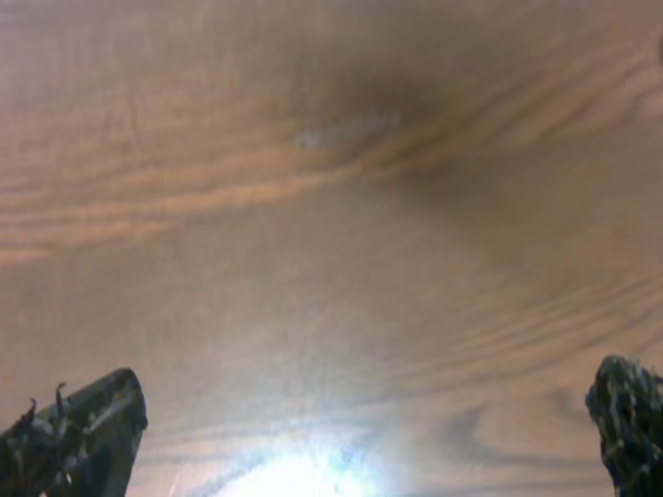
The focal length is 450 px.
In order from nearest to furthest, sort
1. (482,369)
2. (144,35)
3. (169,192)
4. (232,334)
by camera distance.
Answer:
1. (482,369)
2. (232,334)
3. (169,192)
4. (144,35)

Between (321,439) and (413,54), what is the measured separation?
1.000ft

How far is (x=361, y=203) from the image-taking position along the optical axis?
34.3 centimetres

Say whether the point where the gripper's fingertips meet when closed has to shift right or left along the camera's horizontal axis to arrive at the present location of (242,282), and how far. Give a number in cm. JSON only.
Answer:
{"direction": "left", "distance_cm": 7.1}

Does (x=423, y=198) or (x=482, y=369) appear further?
(x=423, y=198)

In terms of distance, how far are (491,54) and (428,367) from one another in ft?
0.82

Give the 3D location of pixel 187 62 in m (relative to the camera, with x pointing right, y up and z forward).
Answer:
(-0.119, 0.154, 0.376)

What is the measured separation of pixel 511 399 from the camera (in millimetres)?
310

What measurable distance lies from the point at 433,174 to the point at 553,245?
104 millimetres

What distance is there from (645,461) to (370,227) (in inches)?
10.50

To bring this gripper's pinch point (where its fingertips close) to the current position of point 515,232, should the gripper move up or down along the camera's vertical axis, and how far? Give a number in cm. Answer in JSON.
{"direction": "up", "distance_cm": 4.6}

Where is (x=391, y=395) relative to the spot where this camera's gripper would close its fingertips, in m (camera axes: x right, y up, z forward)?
(0.039, -0.071, 0.224)

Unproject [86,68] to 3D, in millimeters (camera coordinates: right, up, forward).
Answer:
(-205, 152, 384)

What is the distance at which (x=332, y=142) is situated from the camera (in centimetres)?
35.3

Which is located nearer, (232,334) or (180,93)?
(232,334)

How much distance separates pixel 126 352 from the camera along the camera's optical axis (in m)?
0.34

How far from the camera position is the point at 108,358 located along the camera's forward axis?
13.50 inches

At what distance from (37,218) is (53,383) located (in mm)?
129

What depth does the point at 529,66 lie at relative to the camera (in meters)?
0.35

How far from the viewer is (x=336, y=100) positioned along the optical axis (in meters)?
0.36

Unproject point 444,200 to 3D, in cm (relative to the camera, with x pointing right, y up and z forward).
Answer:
(8.6, 3.6, 33.7)

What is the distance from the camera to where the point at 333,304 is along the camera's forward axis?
13.11 inches

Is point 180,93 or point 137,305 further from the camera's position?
point 180,93

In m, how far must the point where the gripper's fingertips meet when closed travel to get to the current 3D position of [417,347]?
0.24

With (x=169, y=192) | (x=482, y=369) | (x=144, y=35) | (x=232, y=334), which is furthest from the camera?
(x=144, y=35)

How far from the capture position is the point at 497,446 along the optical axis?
0.31 m

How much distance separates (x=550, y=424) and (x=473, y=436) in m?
0.06
